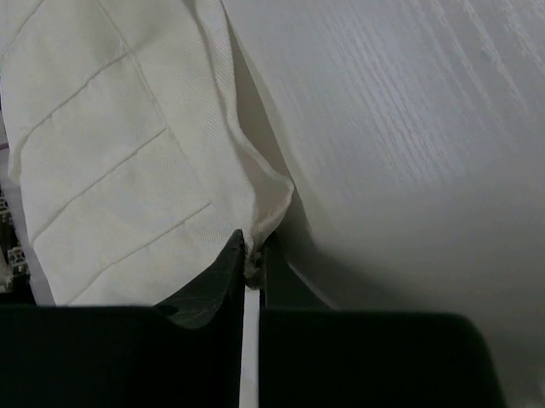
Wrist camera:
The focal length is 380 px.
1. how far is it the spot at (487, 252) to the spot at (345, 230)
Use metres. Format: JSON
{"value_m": 0.041}
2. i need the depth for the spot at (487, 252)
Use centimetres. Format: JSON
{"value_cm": 8.8}
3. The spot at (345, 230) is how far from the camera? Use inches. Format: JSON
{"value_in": 4.6}
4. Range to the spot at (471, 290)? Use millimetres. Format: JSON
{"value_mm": 93}
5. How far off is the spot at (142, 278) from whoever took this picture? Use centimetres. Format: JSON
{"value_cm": 18.4}
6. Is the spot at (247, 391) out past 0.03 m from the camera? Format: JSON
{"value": true}
